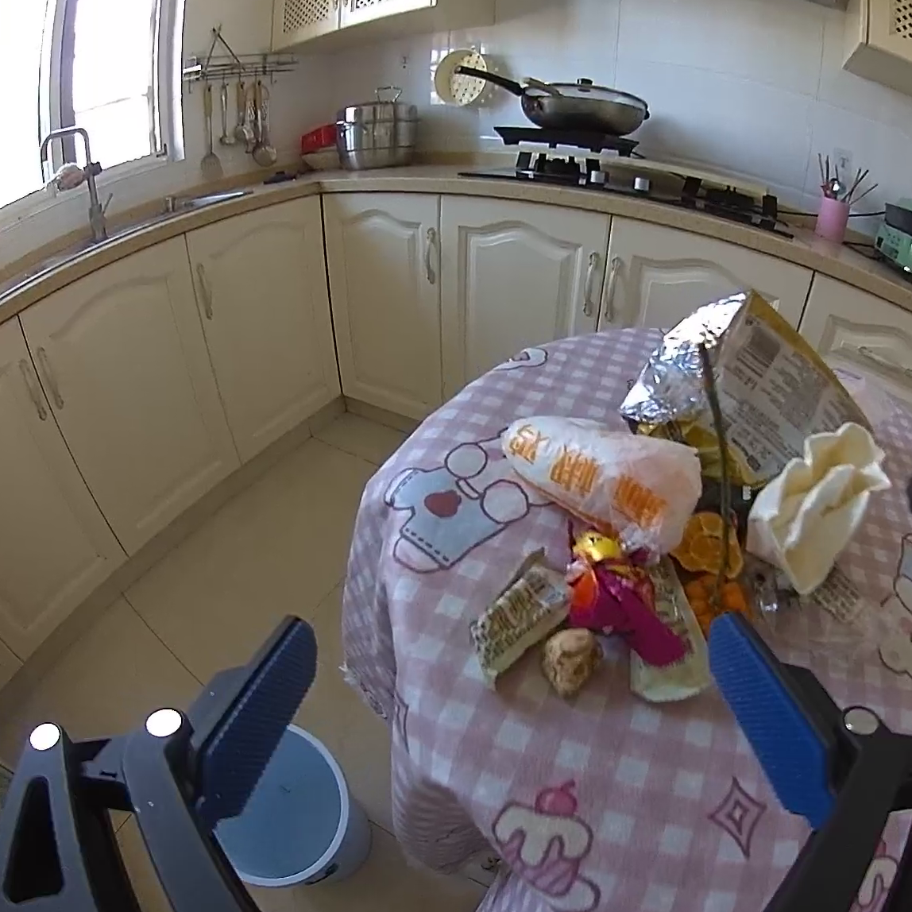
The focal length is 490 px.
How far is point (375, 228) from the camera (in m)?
1.097
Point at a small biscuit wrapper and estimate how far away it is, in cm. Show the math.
Position in the image: (519, 626)
Edge pixels: (497, 598), (540, 641)
Span in the image = √((540 − 497)² + (641 − 598)²) = 61 px
Real span ≈ 2.6 cm
Distance from the camera = focal length × real span ÷ span in the image = 490 × 2.6 ÷ 61 = 20.9 cm
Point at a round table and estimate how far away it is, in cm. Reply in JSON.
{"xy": [666, 840], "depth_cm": 13.7}
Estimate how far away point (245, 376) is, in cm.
113.7
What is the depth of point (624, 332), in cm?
47.0
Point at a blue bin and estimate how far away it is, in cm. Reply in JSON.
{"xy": [292, 817], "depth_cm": 58.5}
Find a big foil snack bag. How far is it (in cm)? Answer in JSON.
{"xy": [753, 380], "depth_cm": 26.2}
